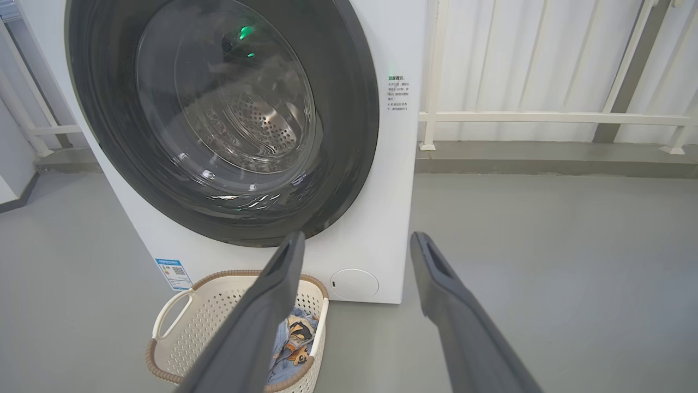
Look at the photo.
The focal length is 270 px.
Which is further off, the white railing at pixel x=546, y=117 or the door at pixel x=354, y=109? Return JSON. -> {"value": "white railing"}
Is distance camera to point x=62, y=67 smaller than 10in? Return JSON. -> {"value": false}
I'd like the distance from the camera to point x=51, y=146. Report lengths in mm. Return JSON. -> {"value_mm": 1369}
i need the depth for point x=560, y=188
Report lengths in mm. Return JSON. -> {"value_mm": 1005}
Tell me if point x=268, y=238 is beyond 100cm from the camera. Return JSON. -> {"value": false}
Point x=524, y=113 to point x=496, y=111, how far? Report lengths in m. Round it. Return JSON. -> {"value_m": 0.11}
